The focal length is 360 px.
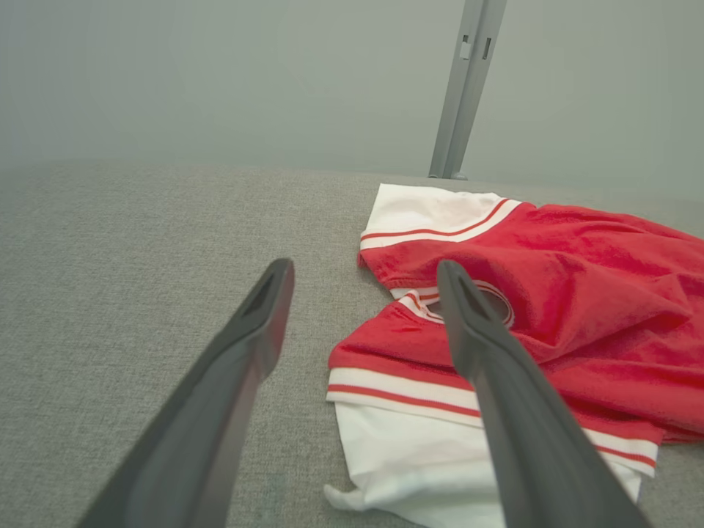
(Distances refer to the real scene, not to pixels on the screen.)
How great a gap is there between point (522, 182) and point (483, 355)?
81.8 cm

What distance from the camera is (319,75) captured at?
631 mm

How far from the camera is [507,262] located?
186mm

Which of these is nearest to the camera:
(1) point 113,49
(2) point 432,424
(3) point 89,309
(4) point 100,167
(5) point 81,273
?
(2) point 432,424

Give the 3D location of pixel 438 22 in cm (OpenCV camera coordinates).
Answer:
(14.8, -41.2, 58.8)

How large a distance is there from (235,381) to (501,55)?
29.58 inches

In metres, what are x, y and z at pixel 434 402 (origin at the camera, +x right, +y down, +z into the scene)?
(0.042, 0.070, 0.183)

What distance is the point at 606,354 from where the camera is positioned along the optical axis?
0.658 ft

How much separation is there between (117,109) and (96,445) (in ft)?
2.276

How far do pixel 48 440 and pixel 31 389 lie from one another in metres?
0.034

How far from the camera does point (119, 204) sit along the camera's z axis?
313mm

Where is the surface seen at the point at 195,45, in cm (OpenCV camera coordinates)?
(-26.9, -37.5, 59.5)

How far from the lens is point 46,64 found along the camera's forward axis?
0.596 metres

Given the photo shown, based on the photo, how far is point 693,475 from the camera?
0.561ft

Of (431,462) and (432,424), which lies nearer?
(431,462)

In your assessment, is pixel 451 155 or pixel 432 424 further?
pixel 451 155

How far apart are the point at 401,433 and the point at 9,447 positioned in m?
0.178

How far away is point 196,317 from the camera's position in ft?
0.715

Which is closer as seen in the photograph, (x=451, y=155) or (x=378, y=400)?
(x=378, y=400)

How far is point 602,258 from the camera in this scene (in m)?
0.273

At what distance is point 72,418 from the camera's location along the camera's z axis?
168mm

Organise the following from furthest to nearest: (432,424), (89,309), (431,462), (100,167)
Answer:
(100,167), (89,309), (432,424), (431,462)

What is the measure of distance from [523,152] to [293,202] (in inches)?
24.09
